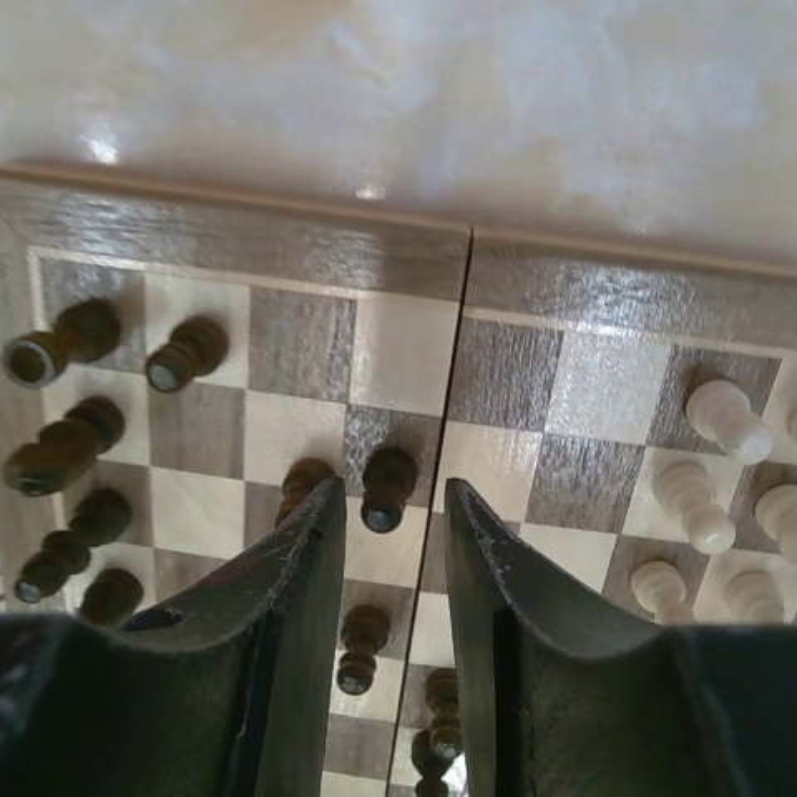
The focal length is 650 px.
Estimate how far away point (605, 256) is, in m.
0.170
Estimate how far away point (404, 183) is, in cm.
18.9
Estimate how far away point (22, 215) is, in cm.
17.5
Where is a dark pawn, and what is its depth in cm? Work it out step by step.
Pixel: (85, 332)
Edges: (5, 372), (117, 316)
Apparent size = √((117 - 5)² + (372 - 316)²) = 125 px
Actual size ≈ 3.3 cm
Depth = focal length × actual size / apparent size = 650 × 3.3 / 125 = 17.2 cm
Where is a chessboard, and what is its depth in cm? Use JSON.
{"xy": [532, 364], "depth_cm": 18.1}
